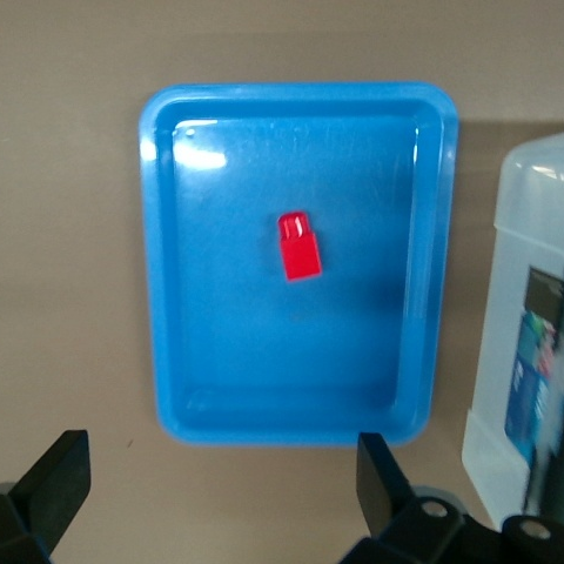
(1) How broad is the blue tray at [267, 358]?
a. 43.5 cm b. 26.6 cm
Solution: b
